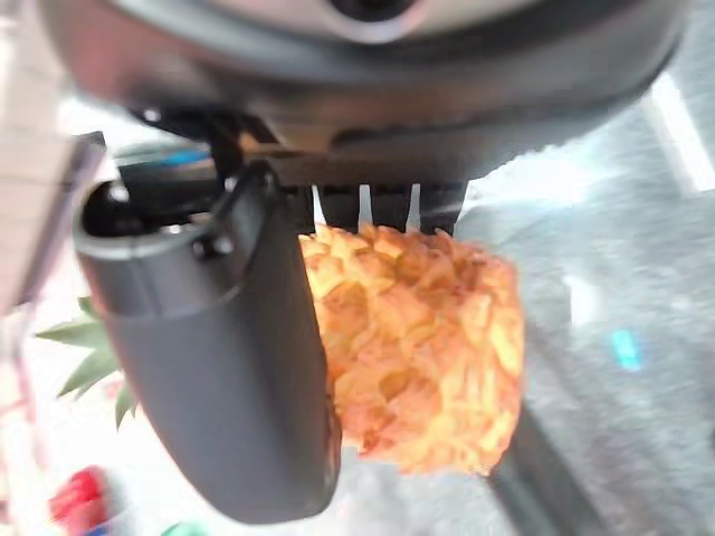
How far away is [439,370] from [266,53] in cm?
7.7

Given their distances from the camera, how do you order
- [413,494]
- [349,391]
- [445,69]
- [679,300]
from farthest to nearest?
1. [413,494]
2. [679,300]
3. [349,391]
4. [445,69]

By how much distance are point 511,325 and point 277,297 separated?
0.244ft

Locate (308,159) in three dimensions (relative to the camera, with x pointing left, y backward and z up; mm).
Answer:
(8, -61, 22)

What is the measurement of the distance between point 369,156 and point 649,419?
15.7 cm

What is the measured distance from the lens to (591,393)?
0.142 meters

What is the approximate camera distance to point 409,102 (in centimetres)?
4.4

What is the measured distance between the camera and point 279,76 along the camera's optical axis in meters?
0.041

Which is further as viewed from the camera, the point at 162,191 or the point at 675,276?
the point at 675,276

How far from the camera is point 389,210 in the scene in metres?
0.127

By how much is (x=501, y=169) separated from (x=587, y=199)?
39mm

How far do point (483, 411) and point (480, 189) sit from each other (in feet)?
0.371

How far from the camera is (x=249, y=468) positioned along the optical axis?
0.057 metres

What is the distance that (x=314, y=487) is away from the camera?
0.067 m

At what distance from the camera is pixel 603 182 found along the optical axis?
13.5cm

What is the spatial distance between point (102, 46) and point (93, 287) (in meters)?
0.029

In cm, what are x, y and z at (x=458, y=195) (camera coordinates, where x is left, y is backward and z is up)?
(-3.7, -11.7, 2.9)

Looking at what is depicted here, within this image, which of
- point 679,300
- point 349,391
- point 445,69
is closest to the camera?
point 445,69

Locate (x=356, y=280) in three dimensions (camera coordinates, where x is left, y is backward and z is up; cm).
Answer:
(-0.1, -10.2, -0.1)

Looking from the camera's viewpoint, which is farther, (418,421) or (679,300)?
(679,300)

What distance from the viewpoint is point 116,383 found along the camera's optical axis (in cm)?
46.0

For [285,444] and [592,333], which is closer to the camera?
[285,444]

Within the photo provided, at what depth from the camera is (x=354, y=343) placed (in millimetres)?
89
